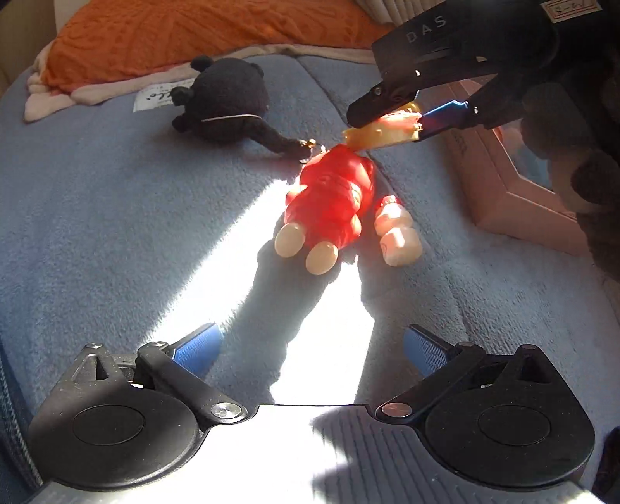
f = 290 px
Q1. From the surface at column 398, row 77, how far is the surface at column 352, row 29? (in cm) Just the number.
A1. 37.7

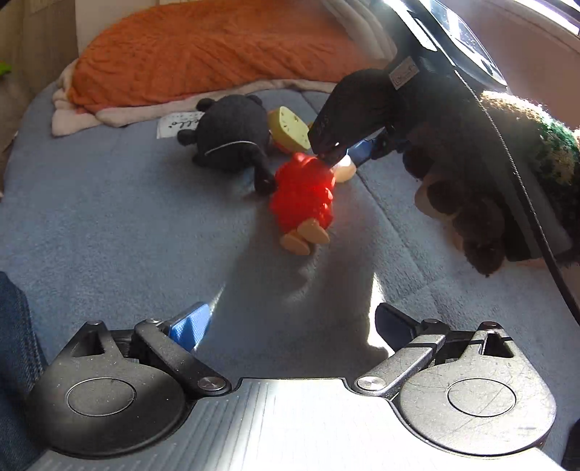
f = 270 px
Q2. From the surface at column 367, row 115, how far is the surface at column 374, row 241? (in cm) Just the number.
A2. 12.1

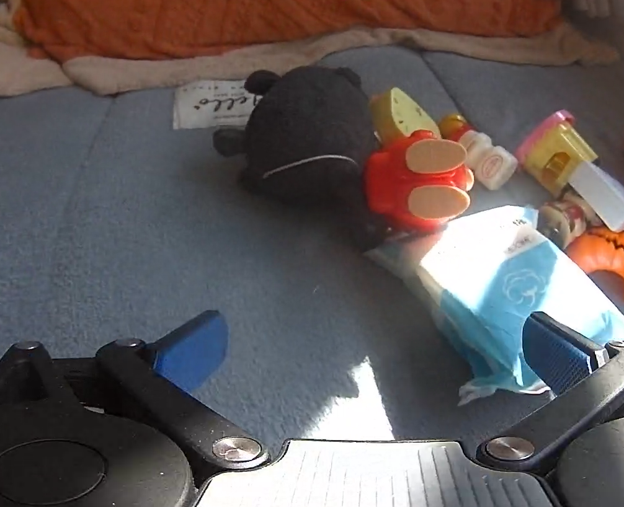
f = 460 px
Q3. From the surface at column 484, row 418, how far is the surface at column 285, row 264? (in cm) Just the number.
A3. 12.3

